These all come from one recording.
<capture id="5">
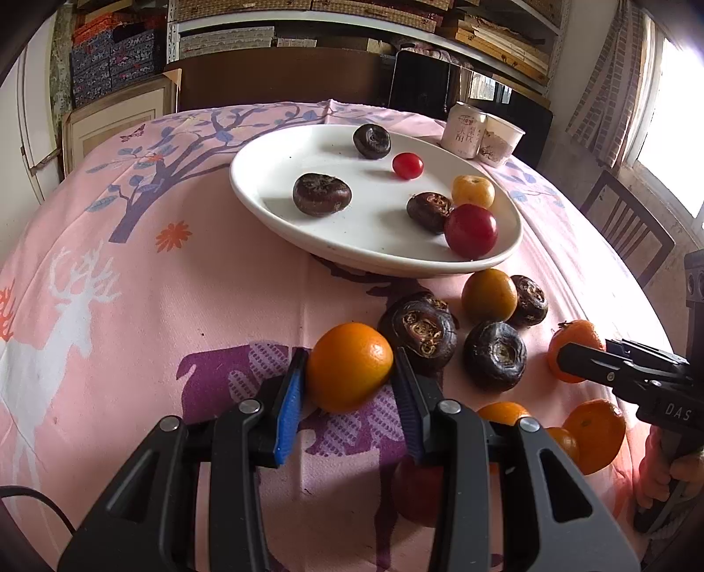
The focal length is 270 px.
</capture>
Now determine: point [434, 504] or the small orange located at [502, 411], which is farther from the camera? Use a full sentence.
Between point [434, 504] and the small orange located at [502, 411], the more distant from the lens is the small orange located at [502, 411].
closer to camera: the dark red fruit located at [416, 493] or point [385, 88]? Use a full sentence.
For the dark red fruit located at [416, 493] versus point [385, 88], closer to the camera is the dark red fruit located at [416, 493].
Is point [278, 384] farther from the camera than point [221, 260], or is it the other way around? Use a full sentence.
For point [278, 384] versus point [221, 260], the deeper object is point [221, 260].
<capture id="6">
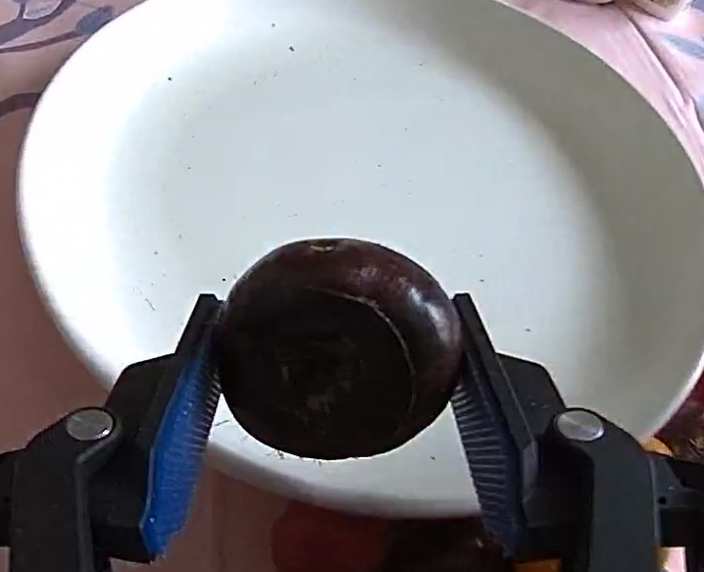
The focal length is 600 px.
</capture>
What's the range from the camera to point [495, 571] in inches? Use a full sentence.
The z-distance from the camera to point [495, 571] is 5.6 inches.
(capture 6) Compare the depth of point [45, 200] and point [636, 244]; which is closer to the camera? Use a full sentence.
Looking at point [45, 200] and point [636, 244], the camera sits closer to point [45, 200].
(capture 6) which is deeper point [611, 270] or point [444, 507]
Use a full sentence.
Of point [611, 270] and point [444, 507], the one farther from the camera is point [611, 270].
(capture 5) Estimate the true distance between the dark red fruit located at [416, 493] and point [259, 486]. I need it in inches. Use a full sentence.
The direct distance between the dark red fruit located at [416, 493] and point [259, 486] works out to 2.5 inches.
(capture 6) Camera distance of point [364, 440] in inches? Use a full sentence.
Point [364, 440] has a depth from the camera of 4.2 inches.
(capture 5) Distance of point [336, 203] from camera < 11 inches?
yes
